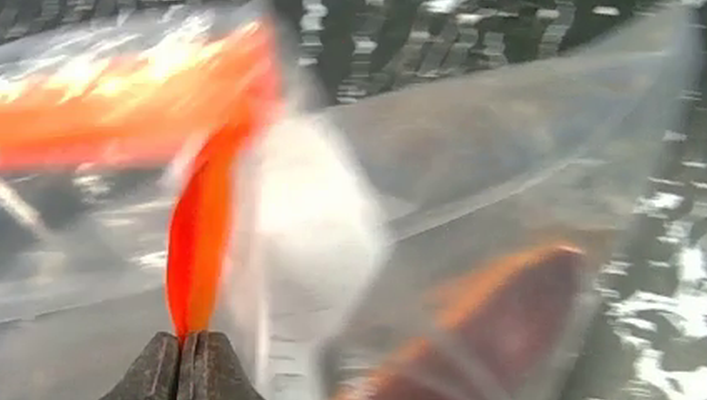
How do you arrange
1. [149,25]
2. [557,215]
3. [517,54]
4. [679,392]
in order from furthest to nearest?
[149,25]
[517,54]
[557,215]
[679,392]

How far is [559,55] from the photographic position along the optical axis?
1.280 ft

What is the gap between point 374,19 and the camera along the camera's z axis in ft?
1.426

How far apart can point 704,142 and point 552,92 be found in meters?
0.070

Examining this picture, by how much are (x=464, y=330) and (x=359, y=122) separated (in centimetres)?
13.2

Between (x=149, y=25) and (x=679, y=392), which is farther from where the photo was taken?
(x=149, y=25)

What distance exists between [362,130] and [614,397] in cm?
18.3

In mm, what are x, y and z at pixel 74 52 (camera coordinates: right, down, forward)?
(-204, -109, 513)

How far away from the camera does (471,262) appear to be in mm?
362

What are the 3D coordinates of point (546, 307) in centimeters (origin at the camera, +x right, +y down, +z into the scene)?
(8.6, 5.0, 34.6)

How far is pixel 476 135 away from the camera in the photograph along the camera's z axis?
0.391m

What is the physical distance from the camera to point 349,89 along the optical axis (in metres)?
0.422

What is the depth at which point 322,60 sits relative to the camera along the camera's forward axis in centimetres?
43.5

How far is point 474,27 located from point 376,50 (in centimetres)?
5.4

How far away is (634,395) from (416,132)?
166 mm

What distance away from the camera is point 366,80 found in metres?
0.420

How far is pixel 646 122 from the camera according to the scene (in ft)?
1.191

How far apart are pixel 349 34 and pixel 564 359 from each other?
21.8 cm

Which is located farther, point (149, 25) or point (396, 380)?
point (149, 25)

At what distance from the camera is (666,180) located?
0.351m

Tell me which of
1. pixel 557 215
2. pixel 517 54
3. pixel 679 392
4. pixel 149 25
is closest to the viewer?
pixel 679 392

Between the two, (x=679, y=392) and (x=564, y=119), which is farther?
(x=564, y=119)

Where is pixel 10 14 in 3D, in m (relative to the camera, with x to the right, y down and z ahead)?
(-0.273, -0.150, 0.552)
